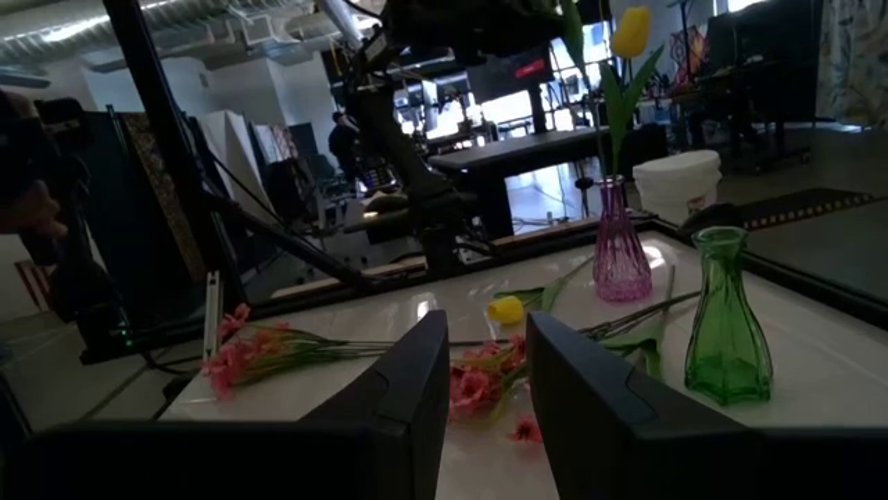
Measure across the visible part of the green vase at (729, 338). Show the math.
Physical size ≈ 13.3 cm
Edge pixels: (729, 228), (729, 403)
Apparent size = 403 - 228 = 175 px
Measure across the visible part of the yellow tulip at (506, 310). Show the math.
Physical size ≈ 4.2 cm
Edge pixels: (487, 310), (522, 310)
Apparent size = 522 - 487 = 35 px
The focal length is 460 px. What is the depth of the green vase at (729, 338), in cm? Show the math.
Depth = focal length × physical size / apparent size = 460 × 13.3 / 175 = 35.0 cm
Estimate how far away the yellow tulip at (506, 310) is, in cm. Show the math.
Depth = focal length × physical size / apparent size = 460 × 4.2 / 35 = 55.2 cm
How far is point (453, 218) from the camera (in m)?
0.739
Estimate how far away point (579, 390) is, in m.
0.074
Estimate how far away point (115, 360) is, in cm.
79.1
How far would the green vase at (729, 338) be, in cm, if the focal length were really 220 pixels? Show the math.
Depth = focal length × physical size / apparent size = 220 × 13.3 / 175 = 16.7 cm
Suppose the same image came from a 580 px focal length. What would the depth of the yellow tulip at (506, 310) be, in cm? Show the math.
Depth = focal length × physical size / apparent size = 580 × 4.2 / 35 = 69.6 cm
